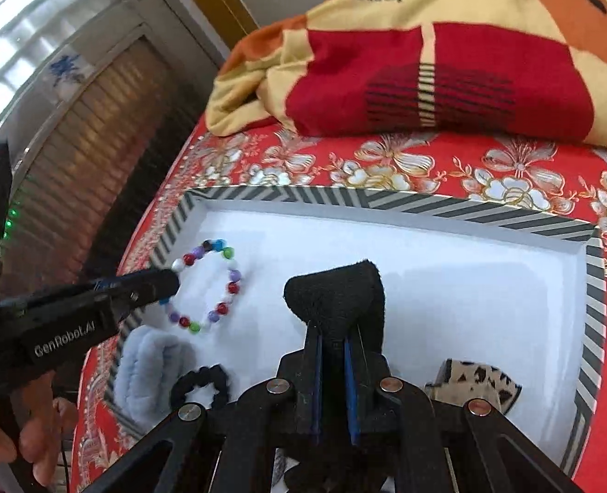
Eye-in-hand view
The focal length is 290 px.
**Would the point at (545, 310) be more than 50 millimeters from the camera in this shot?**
yes

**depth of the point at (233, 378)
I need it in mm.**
approximately 186 millimeters

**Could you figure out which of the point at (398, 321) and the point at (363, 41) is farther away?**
the point at (363, 41)

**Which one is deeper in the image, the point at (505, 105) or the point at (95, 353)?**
the point at (95, 353)

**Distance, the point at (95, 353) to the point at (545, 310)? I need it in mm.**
approximately 471 millimeters

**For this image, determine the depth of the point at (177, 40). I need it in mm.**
approximately 435 millimeters

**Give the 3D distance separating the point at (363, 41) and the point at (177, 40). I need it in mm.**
approximately 441 millimeters

